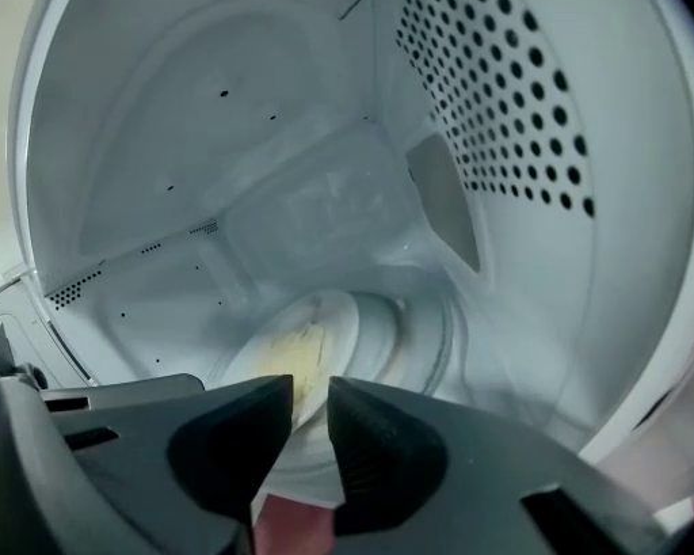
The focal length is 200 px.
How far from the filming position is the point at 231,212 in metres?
0.270

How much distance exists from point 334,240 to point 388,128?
5.99 inches

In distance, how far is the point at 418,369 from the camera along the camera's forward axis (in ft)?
0.388

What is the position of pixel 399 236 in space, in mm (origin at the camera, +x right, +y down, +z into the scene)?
(68, -52, 263)

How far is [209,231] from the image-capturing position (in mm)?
262

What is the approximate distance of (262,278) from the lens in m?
0.315

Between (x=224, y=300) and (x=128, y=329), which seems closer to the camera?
(x=128, y=329)

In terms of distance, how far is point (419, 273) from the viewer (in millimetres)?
231

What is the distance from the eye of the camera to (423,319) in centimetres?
15.5

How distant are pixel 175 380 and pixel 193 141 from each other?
0.163m

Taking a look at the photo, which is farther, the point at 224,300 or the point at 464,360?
the point at 224,300

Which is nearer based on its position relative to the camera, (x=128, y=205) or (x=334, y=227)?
(x=128, y=205)

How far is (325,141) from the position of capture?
8.27 inches

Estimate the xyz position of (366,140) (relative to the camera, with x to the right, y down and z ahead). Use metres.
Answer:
(0.027, -0.157, 0.211)

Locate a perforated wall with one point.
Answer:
(494, 103)

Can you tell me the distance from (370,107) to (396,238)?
0.155 m

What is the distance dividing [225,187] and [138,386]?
0.723 ft

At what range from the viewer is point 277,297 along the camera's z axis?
1.039 feet
